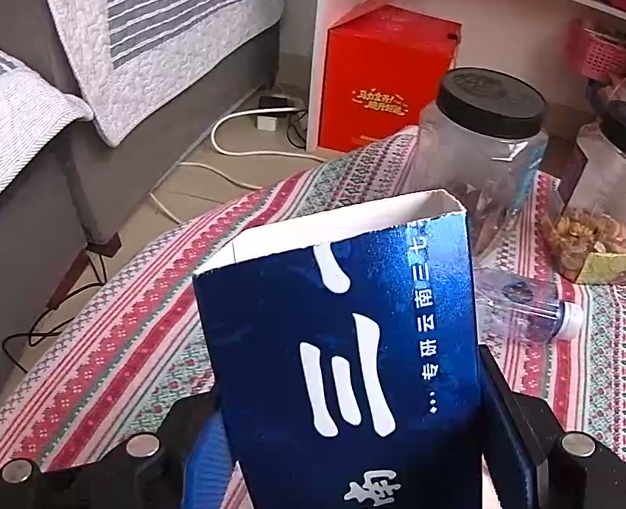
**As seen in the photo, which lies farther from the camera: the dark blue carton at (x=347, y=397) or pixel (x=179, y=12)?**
Pixel (x=179, y=12), by depth.

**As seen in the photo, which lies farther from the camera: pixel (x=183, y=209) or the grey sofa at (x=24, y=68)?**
Pixel (x=183, y=209), by depth.

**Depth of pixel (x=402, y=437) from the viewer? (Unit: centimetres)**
It's about 9.5 centimetres away.

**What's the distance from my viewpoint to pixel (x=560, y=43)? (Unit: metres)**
1.021 metres.

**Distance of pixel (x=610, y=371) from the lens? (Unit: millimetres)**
Its depth is about 329 millimetres.

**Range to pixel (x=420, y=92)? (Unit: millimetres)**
898 millimetres from the camera.

